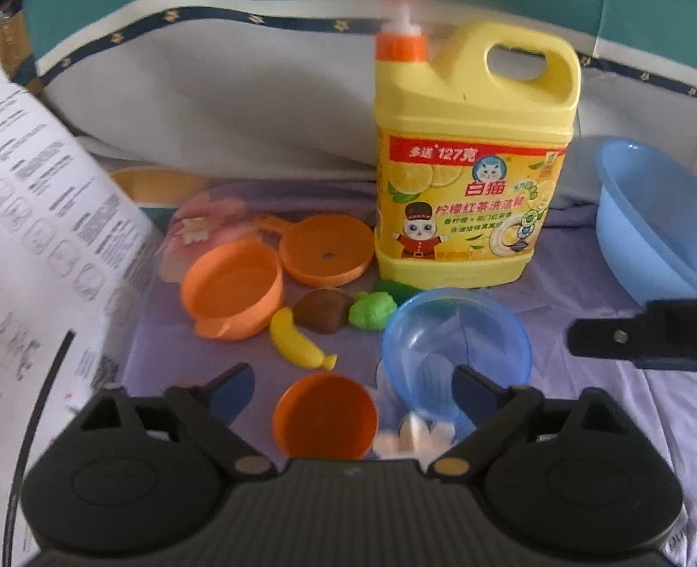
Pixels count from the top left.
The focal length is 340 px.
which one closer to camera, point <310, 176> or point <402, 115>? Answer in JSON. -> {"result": "point <402, 115>"}
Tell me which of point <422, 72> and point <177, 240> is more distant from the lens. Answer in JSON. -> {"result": "point <177, 240>"}
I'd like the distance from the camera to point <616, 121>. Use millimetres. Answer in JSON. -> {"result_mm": 298}
